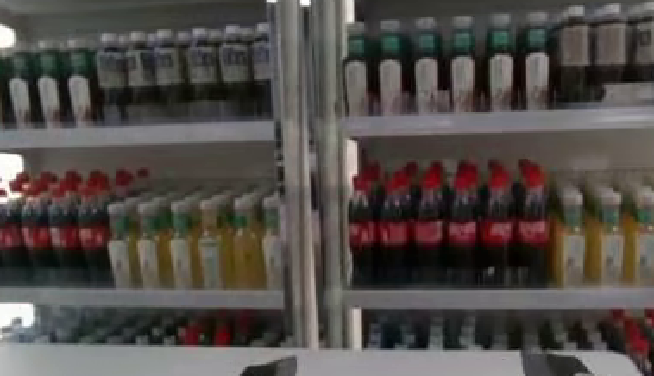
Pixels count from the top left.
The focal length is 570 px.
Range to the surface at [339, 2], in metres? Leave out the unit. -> 1.185
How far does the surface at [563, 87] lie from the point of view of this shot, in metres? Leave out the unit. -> 1.120
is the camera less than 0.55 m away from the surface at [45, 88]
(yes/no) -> no
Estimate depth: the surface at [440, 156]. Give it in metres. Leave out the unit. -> 1.482
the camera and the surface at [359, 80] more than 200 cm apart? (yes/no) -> no
